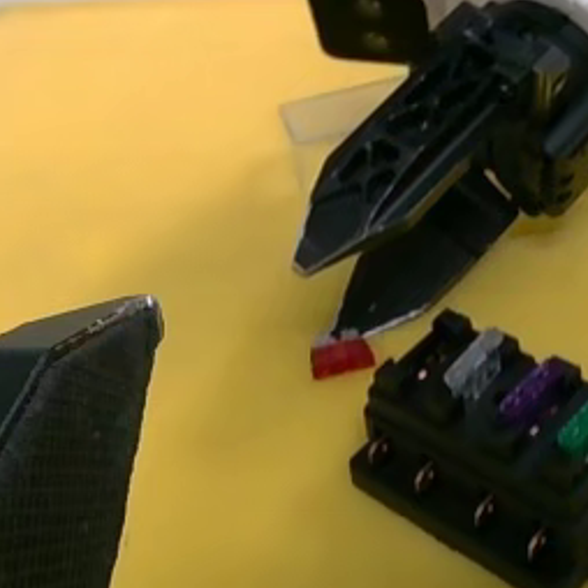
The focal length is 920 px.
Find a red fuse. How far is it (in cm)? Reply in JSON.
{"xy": [334, 355], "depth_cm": 23.3}
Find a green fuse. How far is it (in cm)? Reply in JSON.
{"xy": [582, 436], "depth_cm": 17.5}
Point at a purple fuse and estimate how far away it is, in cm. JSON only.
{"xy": [531, 397], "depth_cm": 18.5}
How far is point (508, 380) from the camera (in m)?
0.20
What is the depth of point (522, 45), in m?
0.23
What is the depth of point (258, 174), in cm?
32.9
